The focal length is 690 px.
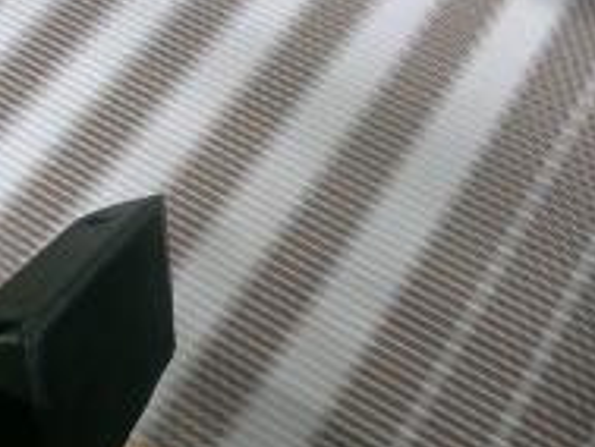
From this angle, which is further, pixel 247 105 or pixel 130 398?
pixel 247 105

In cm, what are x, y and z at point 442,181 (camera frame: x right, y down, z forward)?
(2.6, -0.8, 11.9)

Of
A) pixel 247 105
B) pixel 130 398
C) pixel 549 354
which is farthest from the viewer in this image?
pixel 247 105

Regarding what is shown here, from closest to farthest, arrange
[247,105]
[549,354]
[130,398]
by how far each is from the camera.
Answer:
[130,398] → [549,354] → [247,105]

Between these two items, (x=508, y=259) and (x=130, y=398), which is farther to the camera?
(x=508, y=259)

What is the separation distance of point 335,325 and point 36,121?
0.07 meters

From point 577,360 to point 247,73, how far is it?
7.9 cm

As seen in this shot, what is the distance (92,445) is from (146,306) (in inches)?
0.72

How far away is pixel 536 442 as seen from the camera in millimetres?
101

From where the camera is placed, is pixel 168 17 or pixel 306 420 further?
pixel 168 17

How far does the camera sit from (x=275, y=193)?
0.401 ft

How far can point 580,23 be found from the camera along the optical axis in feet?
0.42

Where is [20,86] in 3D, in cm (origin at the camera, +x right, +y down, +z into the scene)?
(-5.3, -2.7, 13.7)

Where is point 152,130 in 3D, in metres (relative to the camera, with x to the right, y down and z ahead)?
(-0.026, -0.017, 0.130)

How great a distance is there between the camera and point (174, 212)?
123mm

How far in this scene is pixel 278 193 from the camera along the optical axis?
122 millimetres

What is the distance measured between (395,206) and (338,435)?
1.55 inches

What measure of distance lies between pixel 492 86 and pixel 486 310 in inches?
1.71

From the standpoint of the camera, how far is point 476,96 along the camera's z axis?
0.411ft

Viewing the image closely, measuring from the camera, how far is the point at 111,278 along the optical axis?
0.258 feet

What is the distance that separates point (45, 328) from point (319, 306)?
0.179ft

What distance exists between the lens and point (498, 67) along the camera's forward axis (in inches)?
5.01

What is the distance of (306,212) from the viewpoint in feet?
0.39
